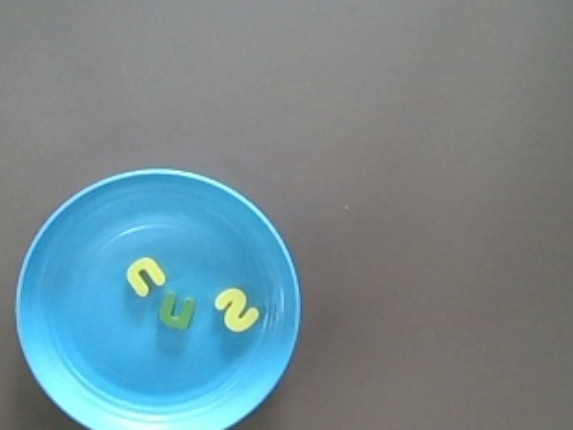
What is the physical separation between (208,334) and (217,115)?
0.515 ft

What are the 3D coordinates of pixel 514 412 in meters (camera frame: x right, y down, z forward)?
(0.176, 0.155, 0.575)

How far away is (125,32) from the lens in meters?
0.49

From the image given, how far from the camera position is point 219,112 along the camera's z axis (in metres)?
0.51

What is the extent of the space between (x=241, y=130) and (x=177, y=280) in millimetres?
116

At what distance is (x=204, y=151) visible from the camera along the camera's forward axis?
0.51 meters

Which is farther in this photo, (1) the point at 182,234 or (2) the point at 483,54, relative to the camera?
(2) the point at 483,54

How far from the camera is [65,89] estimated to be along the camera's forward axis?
490 mm

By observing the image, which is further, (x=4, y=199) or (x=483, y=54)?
(x=483, y=54)

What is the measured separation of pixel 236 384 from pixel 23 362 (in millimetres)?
157

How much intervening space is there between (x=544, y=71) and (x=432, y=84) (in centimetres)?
8.3

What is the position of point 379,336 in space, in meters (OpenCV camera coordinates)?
(0.068, 0.092, 0.549)

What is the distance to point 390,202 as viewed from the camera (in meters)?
0.54

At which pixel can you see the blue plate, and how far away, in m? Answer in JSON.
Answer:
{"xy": [58, 373], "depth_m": 0.487}

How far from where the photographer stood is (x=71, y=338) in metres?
0.49

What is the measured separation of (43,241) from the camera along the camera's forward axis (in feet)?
1.55

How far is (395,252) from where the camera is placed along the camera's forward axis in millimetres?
546

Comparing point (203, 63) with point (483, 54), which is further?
point (483, 54)
